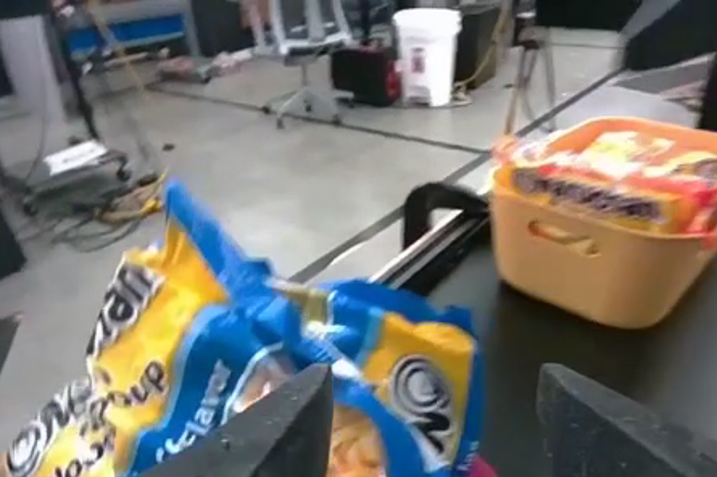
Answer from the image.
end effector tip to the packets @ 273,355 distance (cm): 5
